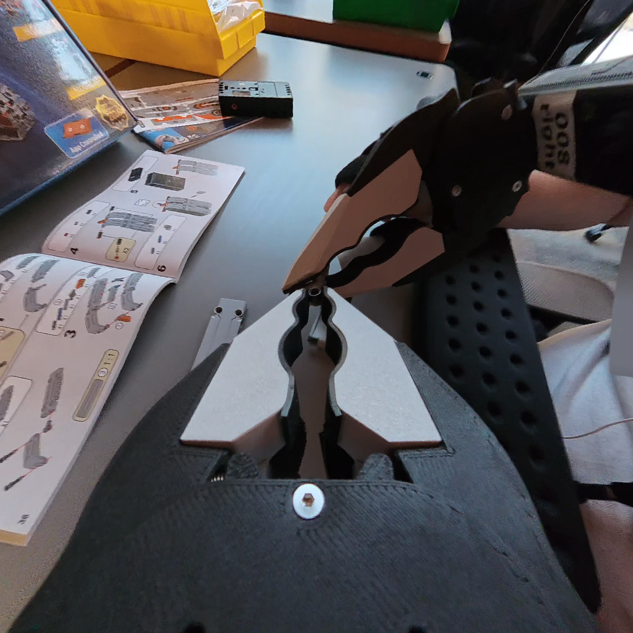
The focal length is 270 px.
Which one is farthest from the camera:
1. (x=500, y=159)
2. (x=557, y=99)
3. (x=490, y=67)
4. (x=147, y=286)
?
(x=490, y=67)

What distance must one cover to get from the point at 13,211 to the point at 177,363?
0.795ft

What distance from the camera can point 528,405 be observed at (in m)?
0.183

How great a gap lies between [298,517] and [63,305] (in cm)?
23.9

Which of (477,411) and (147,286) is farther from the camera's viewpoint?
(147,286)

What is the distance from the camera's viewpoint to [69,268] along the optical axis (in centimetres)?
21.4

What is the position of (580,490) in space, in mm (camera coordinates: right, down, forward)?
(171, 112, 172)

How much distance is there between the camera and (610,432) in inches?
7.22

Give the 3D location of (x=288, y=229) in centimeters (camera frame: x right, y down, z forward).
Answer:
(-2.9, -9.2, 28.1)

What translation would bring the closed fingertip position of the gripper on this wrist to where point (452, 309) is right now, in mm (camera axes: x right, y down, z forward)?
(112, 8, 66)

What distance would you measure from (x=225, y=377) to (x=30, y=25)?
1.257 feet

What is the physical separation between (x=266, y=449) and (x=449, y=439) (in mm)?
46

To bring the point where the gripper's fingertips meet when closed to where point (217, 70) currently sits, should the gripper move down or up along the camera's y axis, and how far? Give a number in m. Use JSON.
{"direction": "up", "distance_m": 0.404}

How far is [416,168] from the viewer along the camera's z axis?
0.469ft

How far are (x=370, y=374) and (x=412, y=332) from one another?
0.522 ft

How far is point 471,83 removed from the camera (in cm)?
88.3

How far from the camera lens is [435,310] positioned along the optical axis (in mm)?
218

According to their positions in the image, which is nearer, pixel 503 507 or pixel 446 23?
pixel 503 507

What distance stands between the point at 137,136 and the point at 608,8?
1.317 m

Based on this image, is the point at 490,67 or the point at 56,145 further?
the point at 490,67

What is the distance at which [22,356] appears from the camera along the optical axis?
181 millimetres

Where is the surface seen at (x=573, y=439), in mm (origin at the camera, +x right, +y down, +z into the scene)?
(187, 89, 193)

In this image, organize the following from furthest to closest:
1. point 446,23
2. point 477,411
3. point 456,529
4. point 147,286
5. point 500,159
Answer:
point 446,23 → point 147,286 → point 477,411 → point 500,159 → point 456,529

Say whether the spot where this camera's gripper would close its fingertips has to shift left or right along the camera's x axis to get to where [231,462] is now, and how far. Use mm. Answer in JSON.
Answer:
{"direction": "left", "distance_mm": 18}

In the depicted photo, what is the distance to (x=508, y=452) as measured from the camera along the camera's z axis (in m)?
0.166

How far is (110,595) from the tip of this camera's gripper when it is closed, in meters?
0.130

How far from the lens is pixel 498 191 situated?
15.7cm
